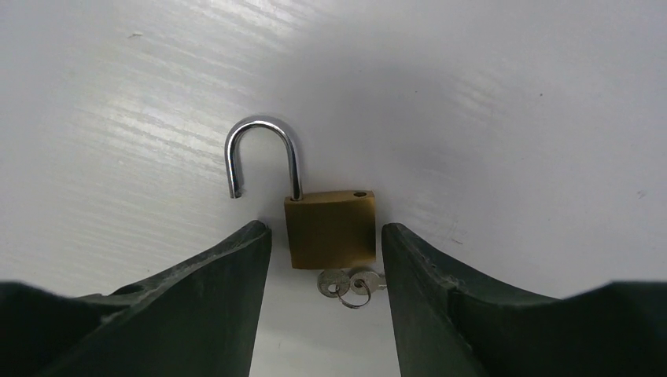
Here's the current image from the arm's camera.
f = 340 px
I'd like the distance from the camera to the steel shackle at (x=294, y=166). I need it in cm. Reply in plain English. The picture puts the steel shackle at (x=294, y=166) at a depth of 14.0 cm.
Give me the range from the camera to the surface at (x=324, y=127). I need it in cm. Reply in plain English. In camera coordinates, the surface at (x=324, y=127) has a depth of 13.7 cm.
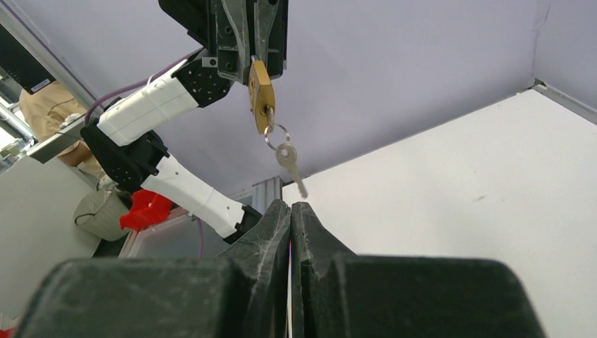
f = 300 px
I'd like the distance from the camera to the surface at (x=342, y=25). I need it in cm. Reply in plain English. The picture puts the surface at (x=342, y=25) at a depth of 69.0 cm.
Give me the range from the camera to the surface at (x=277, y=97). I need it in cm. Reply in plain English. In camera coordinates, the surface at (x=277, y=97) has a depth of 78.6 cm.
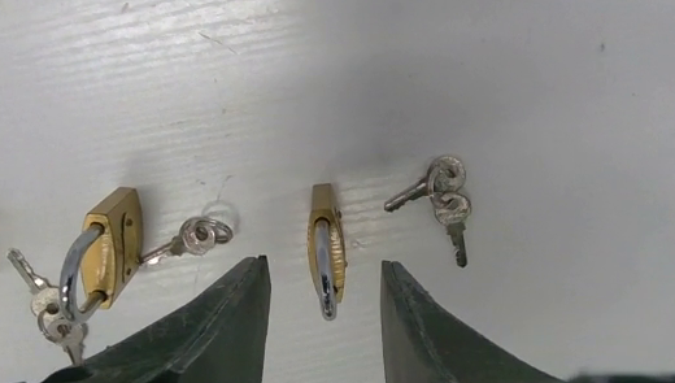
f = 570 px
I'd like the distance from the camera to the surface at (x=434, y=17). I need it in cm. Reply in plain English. The picture puts the surface at (x=434, y=17) at a depth of 20.2 cm.
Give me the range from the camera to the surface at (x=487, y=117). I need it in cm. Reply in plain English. In camera coordinates, the surface at (x=487, y=117) has a depth of 21.4 cm.
